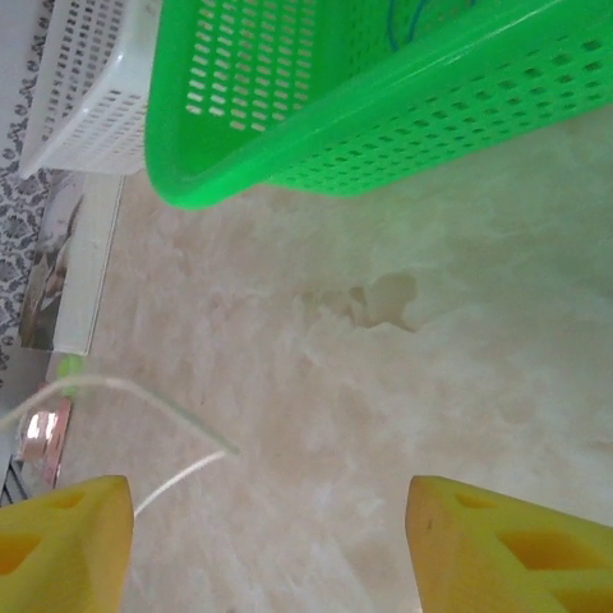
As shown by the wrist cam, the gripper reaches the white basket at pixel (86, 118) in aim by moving up.
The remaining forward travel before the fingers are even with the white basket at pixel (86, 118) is 300 millimetres.
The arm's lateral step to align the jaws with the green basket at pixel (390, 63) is 30 millimetres right.
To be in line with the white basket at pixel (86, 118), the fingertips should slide 124 millimetres left.
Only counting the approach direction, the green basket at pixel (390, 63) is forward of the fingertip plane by 71 millimetres.
